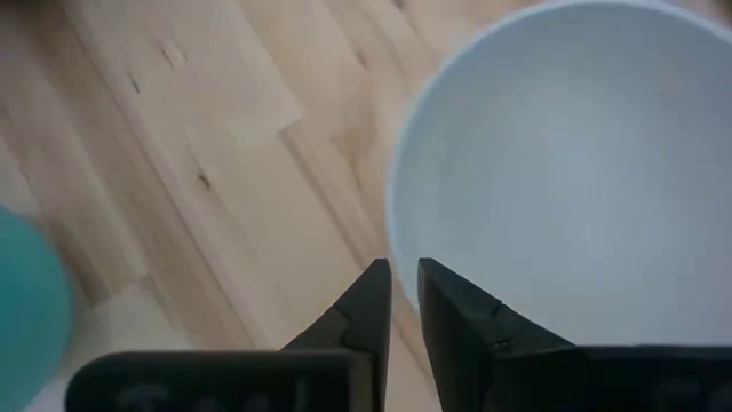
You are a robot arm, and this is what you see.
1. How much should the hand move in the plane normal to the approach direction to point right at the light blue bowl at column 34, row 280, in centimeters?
left: 21.3, then down: 6.5
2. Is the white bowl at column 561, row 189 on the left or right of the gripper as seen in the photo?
right
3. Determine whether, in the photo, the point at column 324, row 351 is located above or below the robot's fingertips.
below
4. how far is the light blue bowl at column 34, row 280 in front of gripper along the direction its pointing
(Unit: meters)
0.098
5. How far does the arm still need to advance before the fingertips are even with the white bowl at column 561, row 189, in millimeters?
94
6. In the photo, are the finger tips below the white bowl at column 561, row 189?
yes
